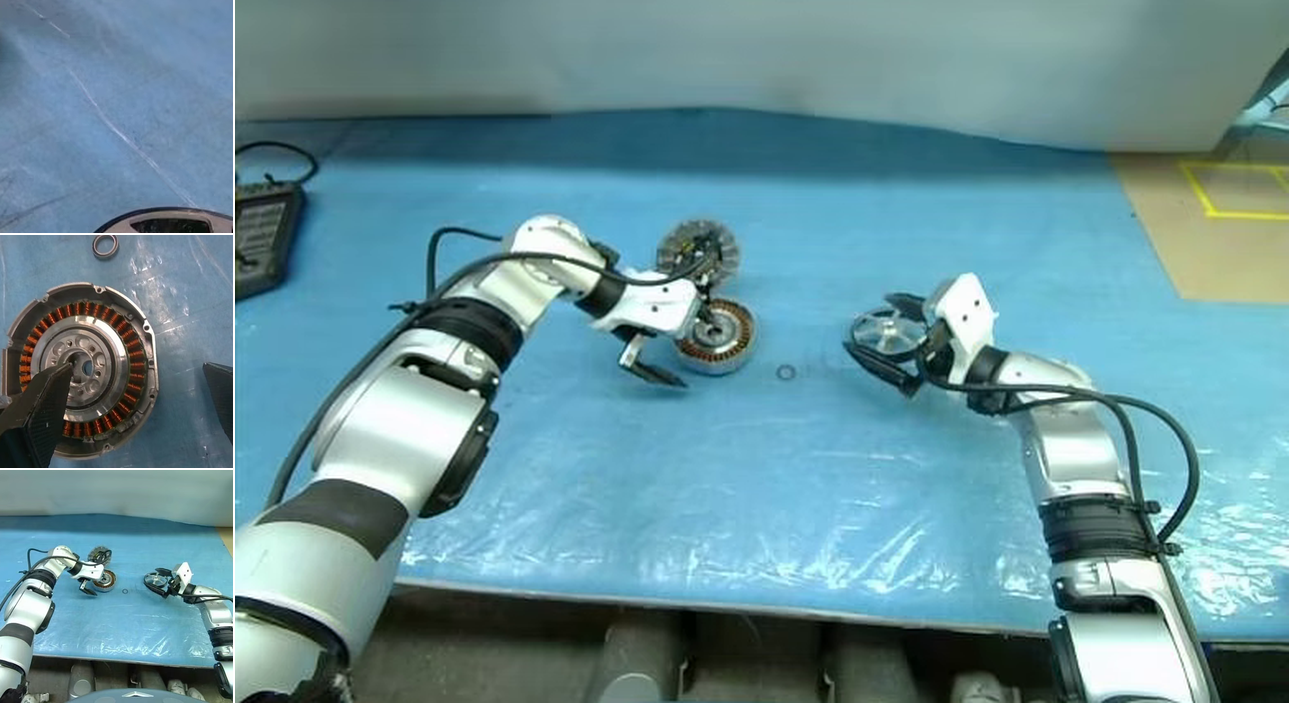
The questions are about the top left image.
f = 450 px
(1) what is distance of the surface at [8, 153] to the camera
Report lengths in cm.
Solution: 18.5 cm
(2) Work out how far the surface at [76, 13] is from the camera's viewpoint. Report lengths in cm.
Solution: 27.6 cm
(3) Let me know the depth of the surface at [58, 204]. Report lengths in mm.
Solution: 169 mm
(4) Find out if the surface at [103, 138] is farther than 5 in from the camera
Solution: Yes
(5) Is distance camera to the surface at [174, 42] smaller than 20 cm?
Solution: No
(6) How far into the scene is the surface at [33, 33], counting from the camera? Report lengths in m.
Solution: 0.255 m
